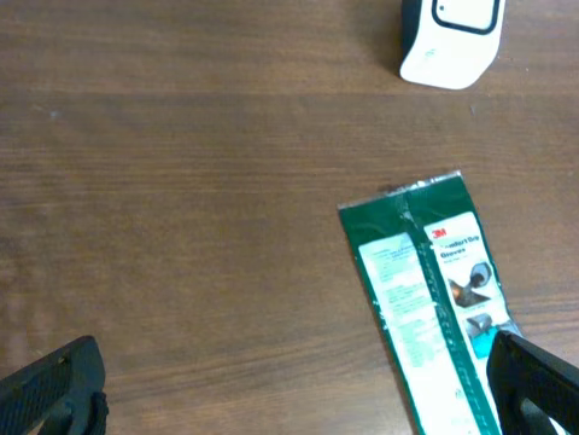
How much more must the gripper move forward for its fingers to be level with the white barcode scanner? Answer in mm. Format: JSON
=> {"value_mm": 355}
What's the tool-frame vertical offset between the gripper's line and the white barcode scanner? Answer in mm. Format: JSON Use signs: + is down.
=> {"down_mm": -72}
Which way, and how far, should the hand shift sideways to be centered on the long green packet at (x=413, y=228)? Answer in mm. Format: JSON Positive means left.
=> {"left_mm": -111}
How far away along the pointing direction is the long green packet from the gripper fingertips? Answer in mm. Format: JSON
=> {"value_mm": 267}
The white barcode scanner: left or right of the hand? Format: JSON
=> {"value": "right"}
